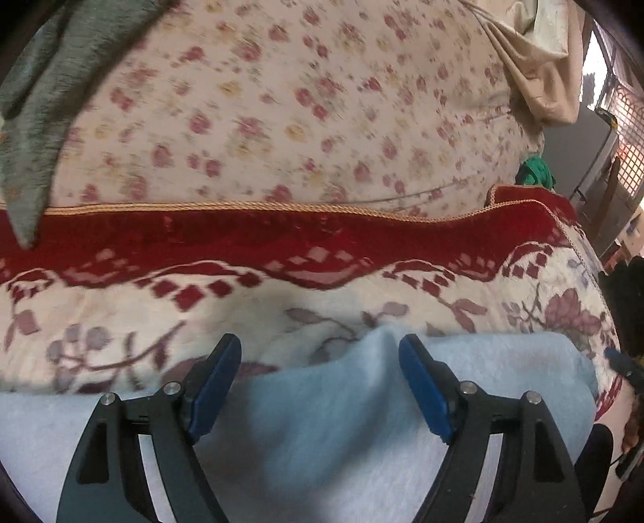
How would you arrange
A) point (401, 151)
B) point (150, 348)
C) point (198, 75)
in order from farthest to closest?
point (401, 151), point (198, 75), point (150, 348)

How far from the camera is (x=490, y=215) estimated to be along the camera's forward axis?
15.60 inches

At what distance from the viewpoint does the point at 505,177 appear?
1.414 ft

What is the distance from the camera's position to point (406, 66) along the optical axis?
0.284 meters

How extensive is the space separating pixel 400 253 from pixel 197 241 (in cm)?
26.6

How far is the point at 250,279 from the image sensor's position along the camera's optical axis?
9.51 inches

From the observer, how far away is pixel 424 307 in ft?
0.840

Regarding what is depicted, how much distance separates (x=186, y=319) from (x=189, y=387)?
0.134 m

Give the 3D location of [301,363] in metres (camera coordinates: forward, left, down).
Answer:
(0.184, 0.015, 0.072)

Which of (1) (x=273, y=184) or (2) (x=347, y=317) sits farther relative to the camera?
(1) (x=273, y=184)

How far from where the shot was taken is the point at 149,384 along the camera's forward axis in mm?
135

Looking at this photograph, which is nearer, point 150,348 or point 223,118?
point 150,348

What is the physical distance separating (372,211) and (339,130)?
126 mm

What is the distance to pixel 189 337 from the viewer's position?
17.5 cm

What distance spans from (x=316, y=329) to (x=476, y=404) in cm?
16.1

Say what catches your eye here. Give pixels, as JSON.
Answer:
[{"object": "grey-green cloth", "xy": [36, 120]}, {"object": "green cloth", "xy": [535, 171]}]

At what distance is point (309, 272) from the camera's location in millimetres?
268

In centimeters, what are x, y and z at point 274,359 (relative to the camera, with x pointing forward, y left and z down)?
(18.0, 3.5, 6.9)
